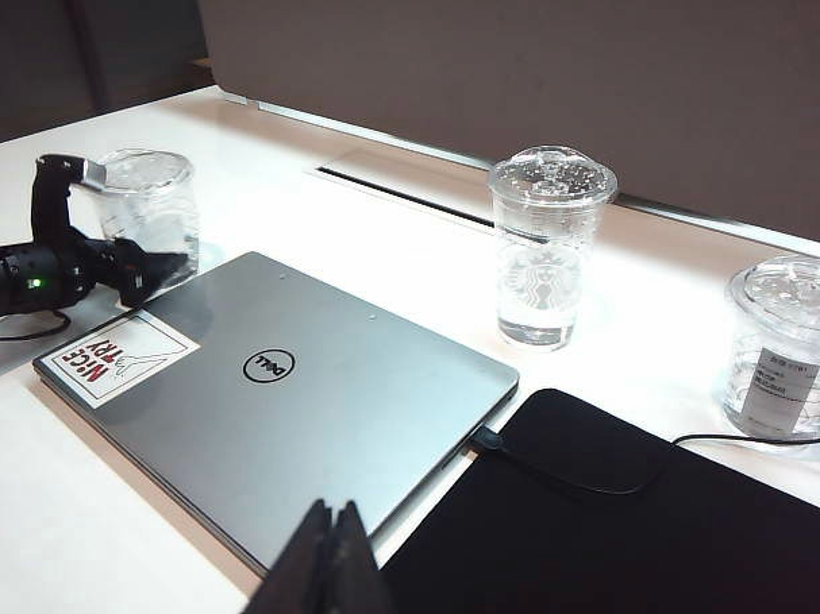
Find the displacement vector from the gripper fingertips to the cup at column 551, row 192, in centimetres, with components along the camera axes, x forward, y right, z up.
(35.2, 12.3, 10.7)
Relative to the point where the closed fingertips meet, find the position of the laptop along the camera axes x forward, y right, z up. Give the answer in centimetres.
(37.5, -9.7, -3.9)
